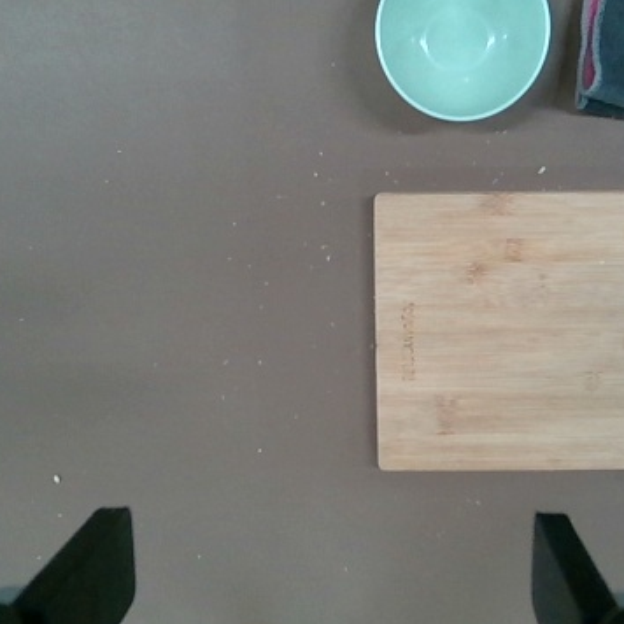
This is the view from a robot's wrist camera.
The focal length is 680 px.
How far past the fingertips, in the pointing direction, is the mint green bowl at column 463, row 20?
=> 362mm.
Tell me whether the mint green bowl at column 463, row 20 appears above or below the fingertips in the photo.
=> In the photo, the mint green bowl at column 463, row 20 is above the fingertips.
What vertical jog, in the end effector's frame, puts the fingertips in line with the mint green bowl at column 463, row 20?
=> It's 212mm up in the gripper's frame.
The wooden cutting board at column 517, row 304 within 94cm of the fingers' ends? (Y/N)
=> Y
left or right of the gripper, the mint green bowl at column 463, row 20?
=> The mint green bowl at column 463, row 20? right.
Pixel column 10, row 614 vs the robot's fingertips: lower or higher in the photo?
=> In the photo, pixel column 10, row 614 appears lower than the robot's fingertips.
